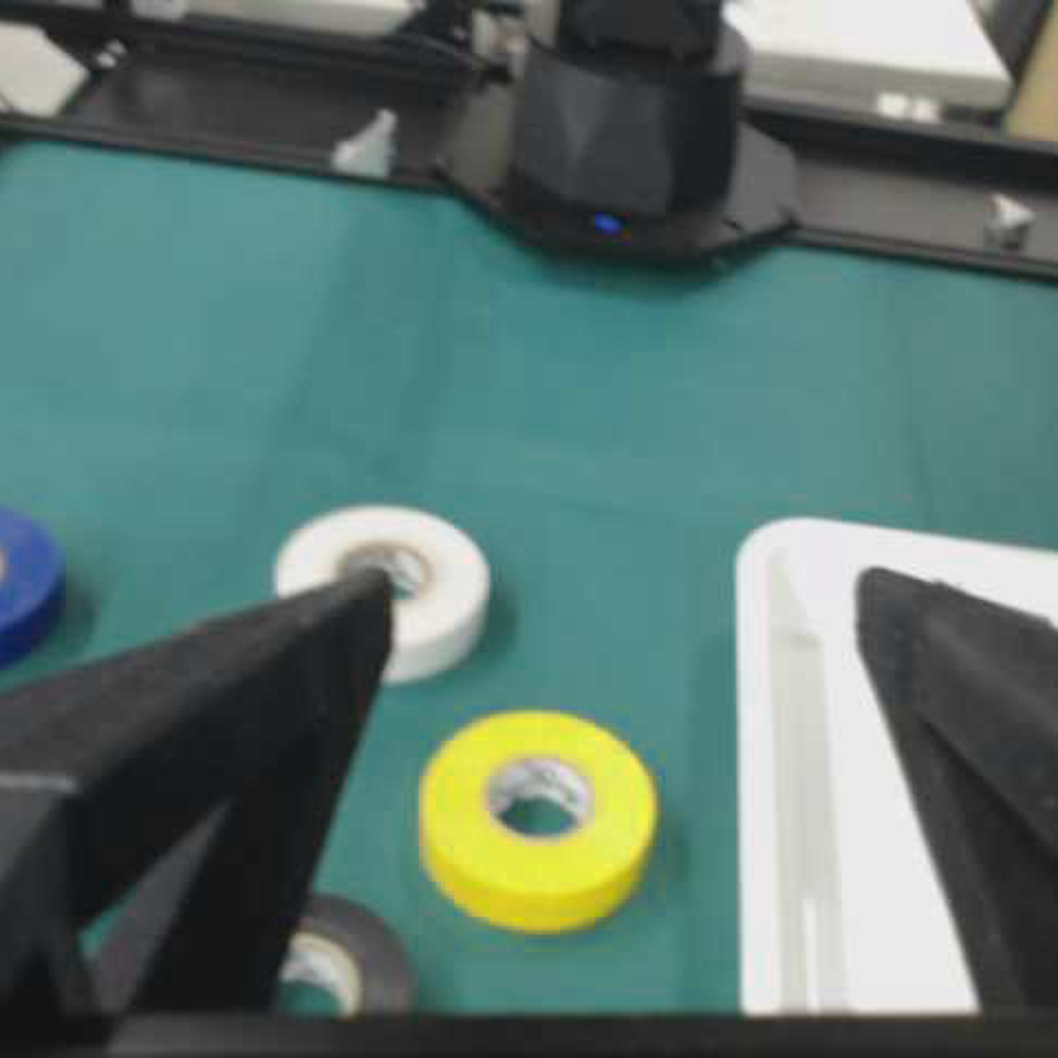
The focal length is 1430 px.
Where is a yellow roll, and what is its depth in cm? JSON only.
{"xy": [536, 871], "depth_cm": 43.7}
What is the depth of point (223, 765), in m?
0.109
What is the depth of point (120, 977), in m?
0.117
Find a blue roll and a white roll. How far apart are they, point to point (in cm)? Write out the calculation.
Blue roll: at (16, 618), depth ≈ 47.8 cm
White roll: at (437, 627), depth ≈ 49.8 cm
Offset in the image plane ≈ 13.8 cm
Depth offset = 49.8 - 47.8 = 2.0 cm
Distance = √(offset in the image plane² + depth offset²) = √(13.8² + 2.0²) = 13.9 cm
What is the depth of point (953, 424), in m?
0.688
